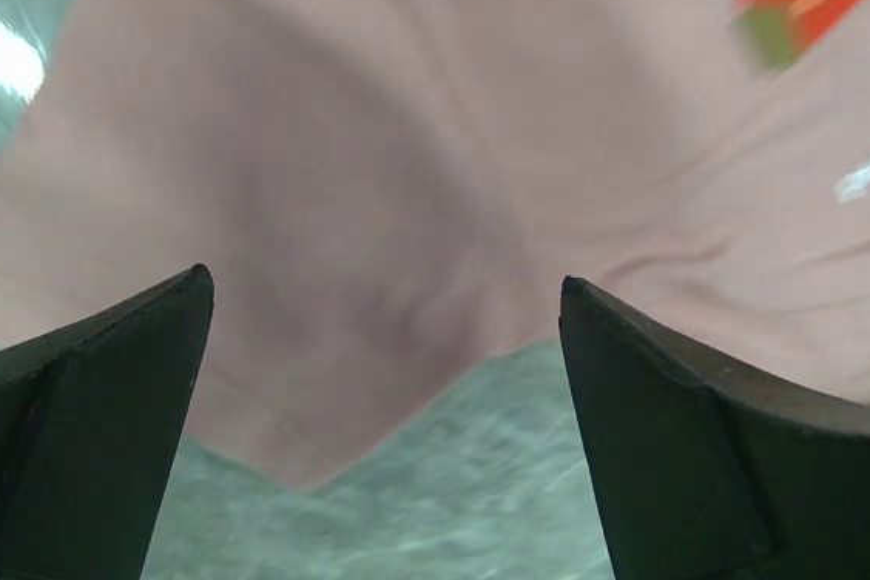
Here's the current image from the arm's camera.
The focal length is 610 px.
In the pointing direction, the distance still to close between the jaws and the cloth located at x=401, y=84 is 8.2 cm.
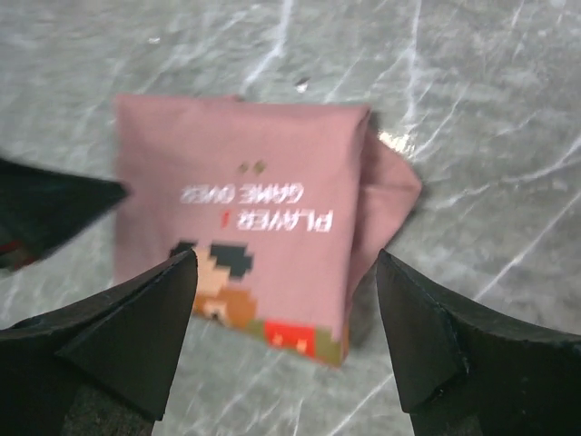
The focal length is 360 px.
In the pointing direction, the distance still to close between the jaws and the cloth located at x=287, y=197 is 10.4 cm.
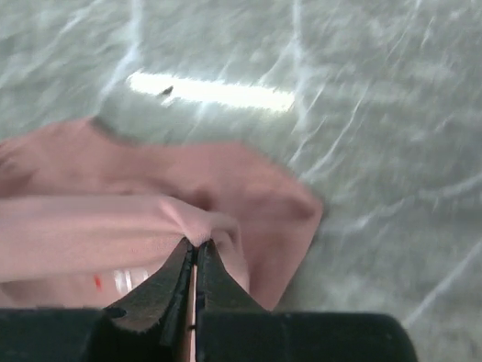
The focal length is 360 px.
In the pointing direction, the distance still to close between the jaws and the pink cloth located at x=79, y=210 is 3.6 cm.
